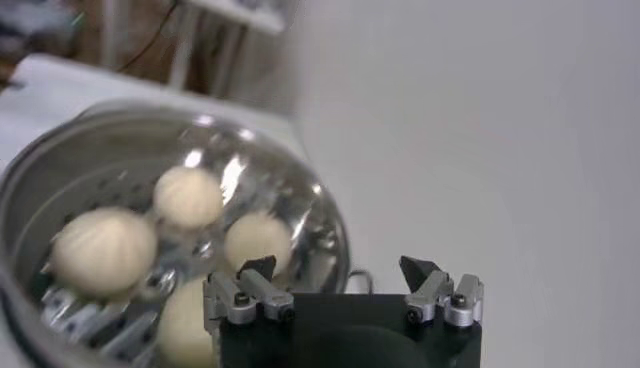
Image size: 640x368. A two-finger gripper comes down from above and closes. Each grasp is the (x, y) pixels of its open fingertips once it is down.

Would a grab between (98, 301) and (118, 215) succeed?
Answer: Yes

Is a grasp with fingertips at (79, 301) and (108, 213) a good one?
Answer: Yes

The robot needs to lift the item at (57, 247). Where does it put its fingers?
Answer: [[49, 239], [159, 263]]

